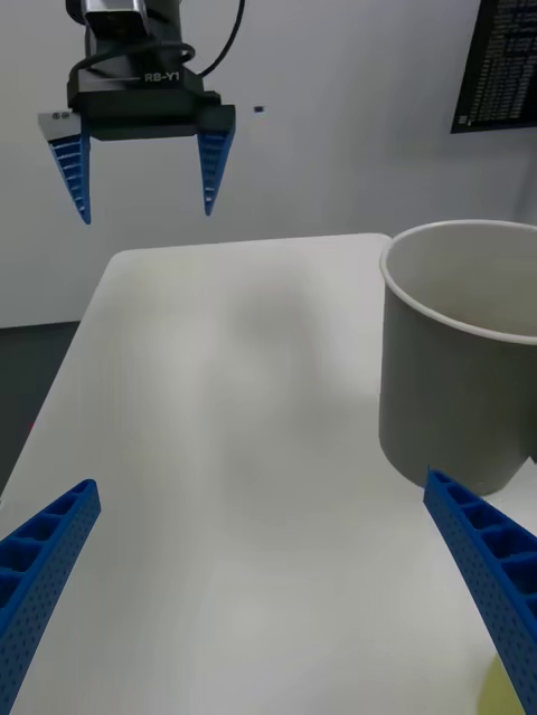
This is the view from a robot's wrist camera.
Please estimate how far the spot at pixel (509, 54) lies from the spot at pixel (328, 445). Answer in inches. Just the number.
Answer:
51.7
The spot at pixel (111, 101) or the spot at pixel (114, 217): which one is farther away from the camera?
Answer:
spot at pixel (114, 217)
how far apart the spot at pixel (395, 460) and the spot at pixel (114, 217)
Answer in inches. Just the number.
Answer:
62.5
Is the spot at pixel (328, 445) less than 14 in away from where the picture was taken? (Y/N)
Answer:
N
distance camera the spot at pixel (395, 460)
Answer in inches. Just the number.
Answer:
19.3
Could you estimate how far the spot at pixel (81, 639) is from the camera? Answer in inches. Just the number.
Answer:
14.6
